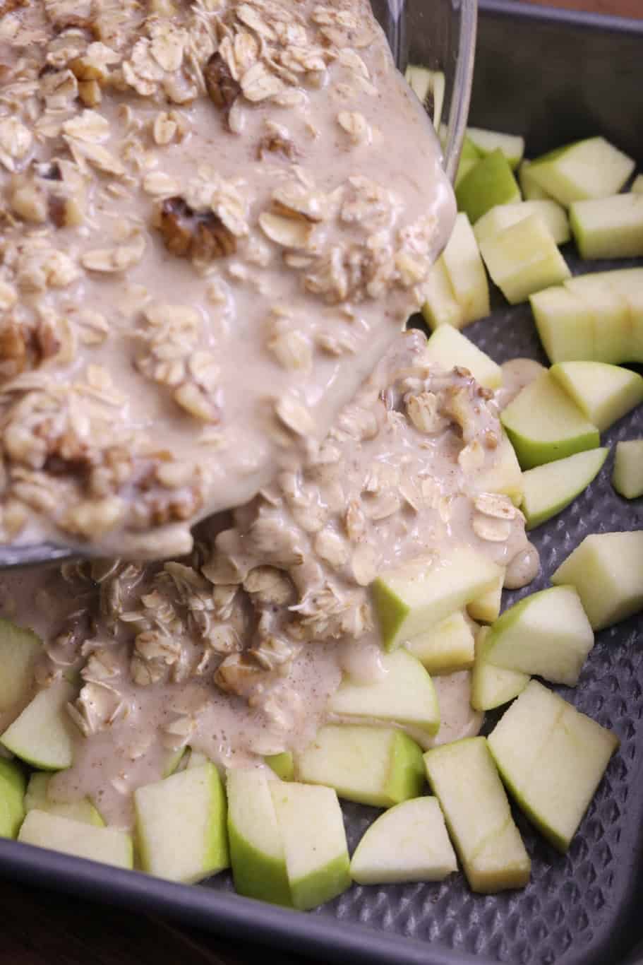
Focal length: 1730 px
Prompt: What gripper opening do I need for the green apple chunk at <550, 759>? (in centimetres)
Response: 2.4 cm

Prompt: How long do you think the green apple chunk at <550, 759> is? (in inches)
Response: 1.3 in

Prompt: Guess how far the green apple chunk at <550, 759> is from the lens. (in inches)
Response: 13.3 in

